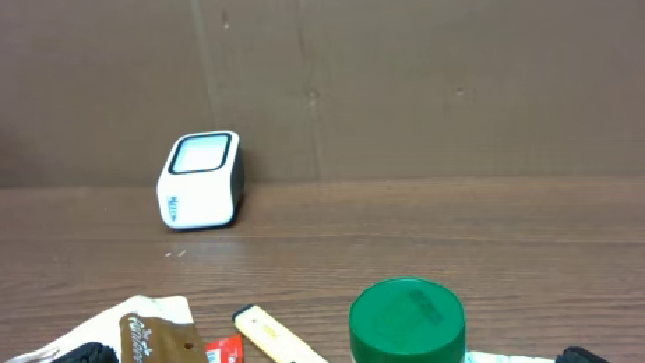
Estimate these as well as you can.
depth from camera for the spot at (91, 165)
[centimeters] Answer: 74.8 cm
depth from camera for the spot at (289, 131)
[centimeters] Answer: 64.2 cm
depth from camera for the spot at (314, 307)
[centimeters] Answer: 39.4 cm
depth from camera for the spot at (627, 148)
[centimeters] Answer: 54.6 cm
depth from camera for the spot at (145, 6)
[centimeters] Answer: 61.9 cm
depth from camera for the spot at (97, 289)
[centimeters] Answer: 46.3 cm
